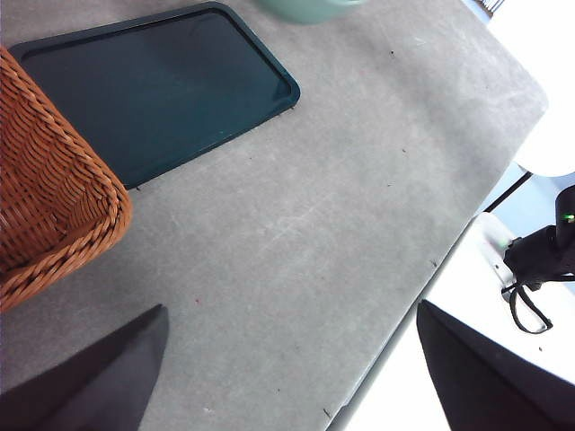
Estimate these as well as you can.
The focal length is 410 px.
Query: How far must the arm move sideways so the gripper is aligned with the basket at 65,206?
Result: left by 16.7cm
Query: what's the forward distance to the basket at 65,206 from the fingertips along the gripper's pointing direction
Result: ~17.6cm
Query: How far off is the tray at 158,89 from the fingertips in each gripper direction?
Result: left by 13.7cm, then up by 4.6cm, then forward by 32.4cm
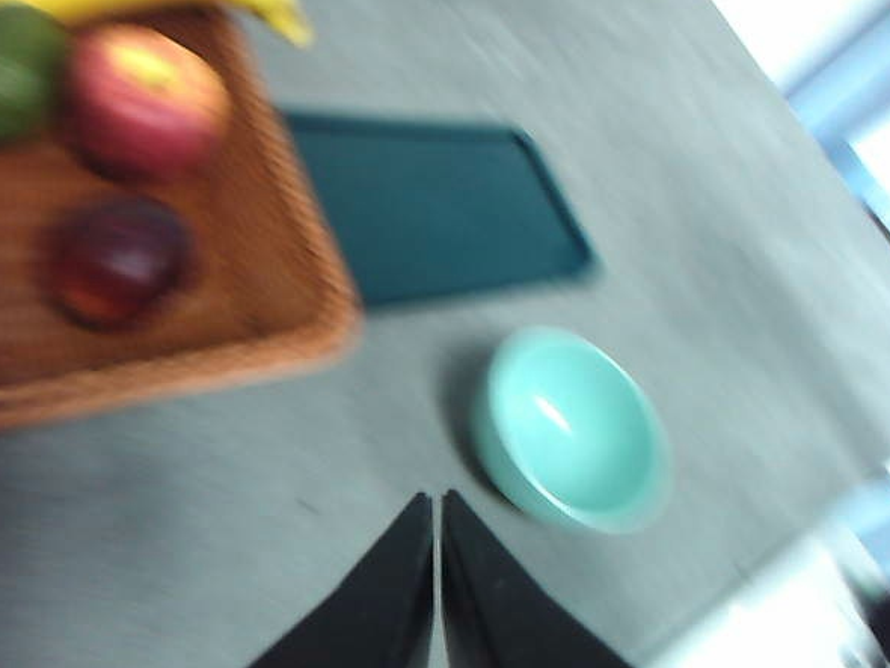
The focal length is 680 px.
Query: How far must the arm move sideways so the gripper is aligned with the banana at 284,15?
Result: left by 8.4cm
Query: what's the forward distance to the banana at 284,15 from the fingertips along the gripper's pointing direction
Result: ~30.4cm
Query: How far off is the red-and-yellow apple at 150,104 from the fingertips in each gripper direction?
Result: left by 13.9cm, then up by 6.4cm, then forward by 24.4cm
